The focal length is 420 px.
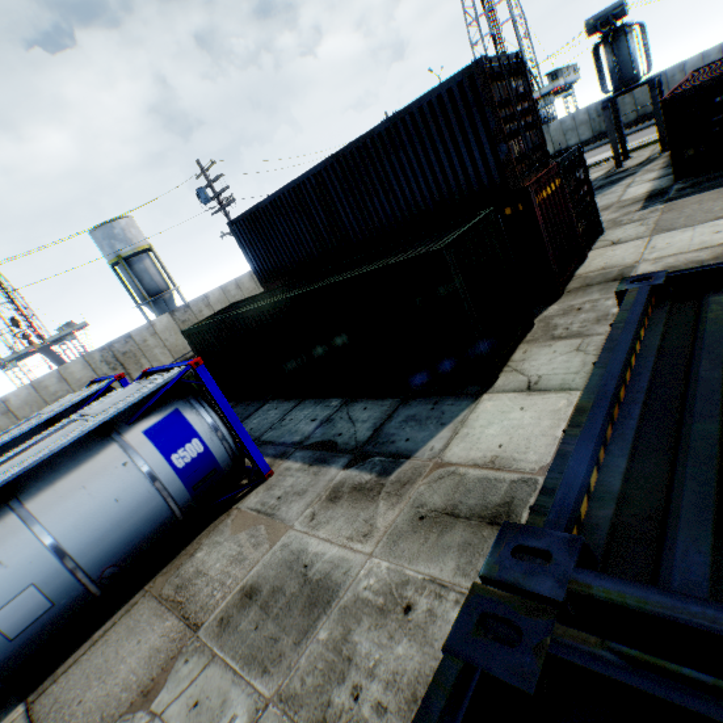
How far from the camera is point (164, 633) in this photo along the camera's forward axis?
648 cm

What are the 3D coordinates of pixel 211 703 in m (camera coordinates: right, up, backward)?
(-1.75, -4.03, -5.05)

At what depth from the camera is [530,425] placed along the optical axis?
6877 millimetres

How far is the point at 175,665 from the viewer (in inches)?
229

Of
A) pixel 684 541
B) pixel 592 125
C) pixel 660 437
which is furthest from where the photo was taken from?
pixel 592 125

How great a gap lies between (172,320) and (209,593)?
68.0 ft

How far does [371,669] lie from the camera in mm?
4519

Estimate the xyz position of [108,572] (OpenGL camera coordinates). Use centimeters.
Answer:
(-427, -357, -728)

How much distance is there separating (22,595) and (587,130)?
49553 mm

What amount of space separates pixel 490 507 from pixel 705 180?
1581 centimetres

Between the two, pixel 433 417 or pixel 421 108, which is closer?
pixel 433 417

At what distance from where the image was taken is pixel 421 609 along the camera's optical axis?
487cm

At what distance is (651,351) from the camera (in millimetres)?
2305

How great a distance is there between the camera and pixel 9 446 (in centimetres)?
1082

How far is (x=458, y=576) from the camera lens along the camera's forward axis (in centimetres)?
503

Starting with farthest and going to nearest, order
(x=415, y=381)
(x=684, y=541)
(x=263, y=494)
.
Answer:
(x=415, y=381), (x=263, y=494), (x=684, y=541)

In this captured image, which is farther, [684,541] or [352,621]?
[352,621]

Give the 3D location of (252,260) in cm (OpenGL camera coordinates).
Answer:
(-472, 441, -1842)

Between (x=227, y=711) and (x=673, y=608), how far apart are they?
218 inches

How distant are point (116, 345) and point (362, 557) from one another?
21389 millimetres

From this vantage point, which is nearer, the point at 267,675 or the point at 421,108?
the point at 267,675

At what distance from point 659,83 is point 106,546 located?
30.8 meters

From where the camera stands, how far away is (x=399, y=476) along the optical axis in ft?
23.8
